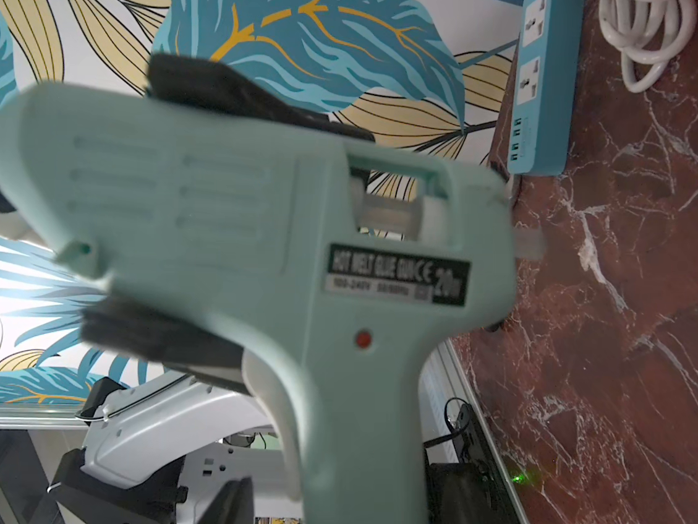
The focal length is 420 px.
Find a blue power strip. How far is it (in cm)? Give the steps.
Position in the image: (554, 4)
Edge pixels: (516, 70), (575, 77)
Size in pixels = √((575 - 516)² + (77 - 70)²) = 59 px
True size ≈ 5.3 cm
Depth = focal length × true size / size in pixels = 420 × 5.3 / 59 = 37.7 cm
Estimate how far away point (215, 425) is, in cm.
30.5
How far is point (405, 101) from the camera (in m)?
0.57
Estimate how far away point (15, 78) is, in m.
0.51
